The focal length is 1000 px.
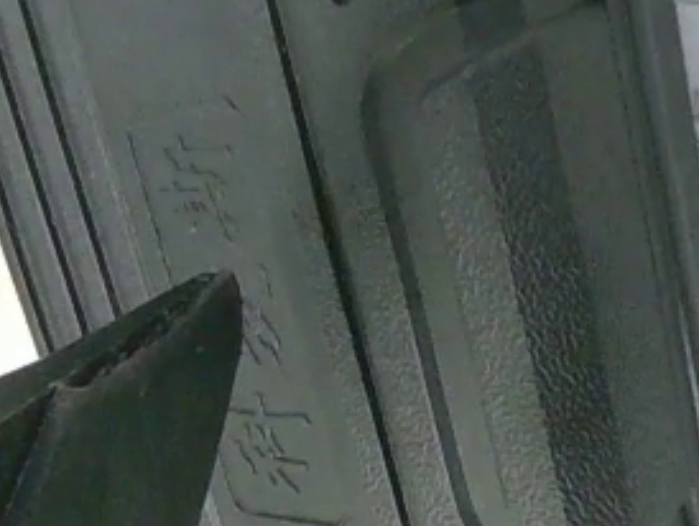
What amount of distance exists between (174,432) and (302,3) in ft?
0.205

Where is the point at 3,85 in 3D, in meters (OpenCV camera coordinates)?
(-0.064, -0.034, 0.198)

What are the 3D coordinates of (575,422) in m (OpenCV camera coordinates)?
(0.034, 0.024, 0.149)

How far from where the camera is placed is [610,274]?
0.482 feet

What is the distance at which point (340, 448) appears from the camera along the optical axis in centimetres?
17.6

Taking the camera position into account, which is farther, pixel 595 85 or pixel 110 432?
pixel 595 85

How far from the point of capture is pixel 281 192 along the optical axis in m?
0.162

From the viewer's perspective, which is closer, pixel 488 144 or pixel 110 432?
pixel 110 432

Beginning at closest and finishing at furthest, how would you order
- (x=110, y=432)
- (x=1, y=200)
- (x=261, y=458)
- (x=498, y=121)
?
(x=110, y=432)
(x=498, y=121)
(x=261, y=458)
(x=1, y=200)

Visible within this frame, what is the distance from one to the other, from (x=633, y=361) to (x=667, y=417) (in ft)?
0.047

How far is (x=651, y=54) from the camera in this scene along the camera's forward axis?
151 millimetres

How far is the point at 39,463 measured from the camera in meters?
0.096

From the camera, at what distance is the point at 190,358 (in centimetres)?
13.4

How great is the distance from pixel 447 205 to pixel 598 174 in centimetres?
2.3

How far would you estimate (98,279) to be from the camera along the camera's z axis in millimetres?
203

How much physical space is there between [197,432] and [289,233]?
3.9 centimetres

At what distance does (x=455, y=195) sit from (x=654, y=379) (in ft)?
0.149

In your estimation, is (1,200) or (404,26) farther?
(1,200)

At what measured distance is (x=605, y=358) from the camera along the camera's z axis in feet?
0.482

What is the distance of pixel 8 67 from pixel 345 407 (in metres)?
0.092

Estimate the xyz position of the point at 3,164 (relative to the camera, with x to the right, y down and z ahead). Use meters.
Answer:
(-0.068, -0.020, 0.210)

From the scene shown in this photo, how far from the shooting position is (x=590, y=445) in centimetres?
15.0

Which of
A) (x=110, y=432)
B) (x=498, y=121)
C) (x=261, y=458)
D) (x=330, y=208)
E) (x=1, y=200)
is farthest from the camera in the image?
(x=1, y=200)
